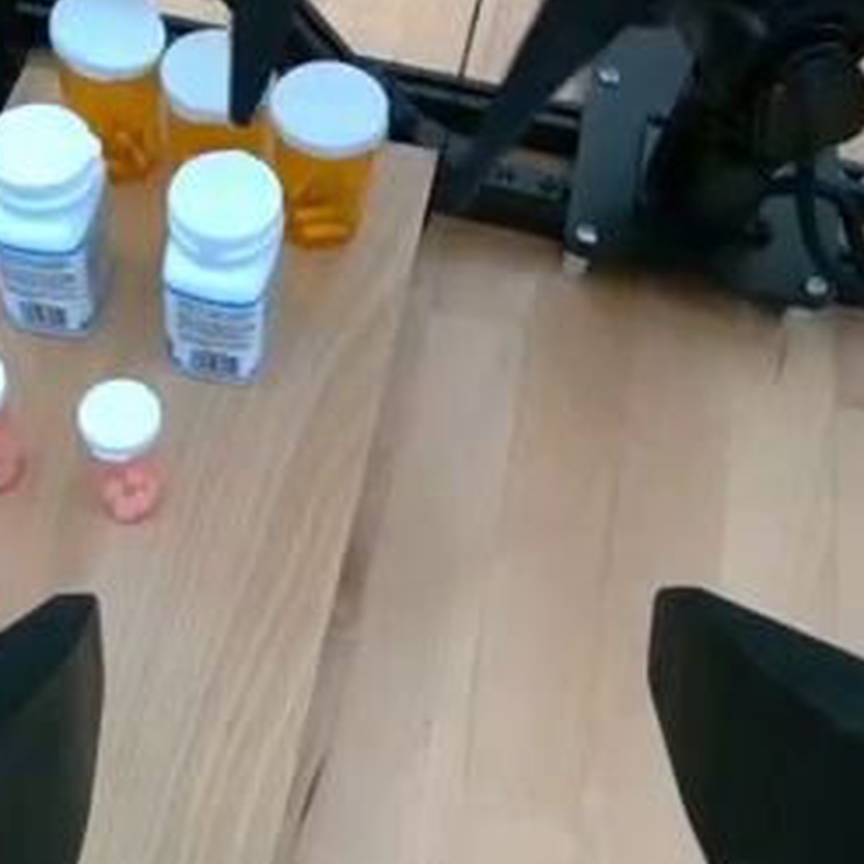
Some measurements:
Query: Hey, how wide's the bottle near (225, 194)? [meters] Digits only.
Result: 0.038
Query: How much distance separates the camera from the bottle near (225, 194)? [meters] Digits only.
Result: 0.380
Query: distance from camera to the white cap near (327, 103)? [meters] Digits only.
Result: 0.435
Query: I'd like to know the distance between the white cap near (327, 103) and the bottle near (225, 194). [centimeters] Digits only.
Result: 8.1
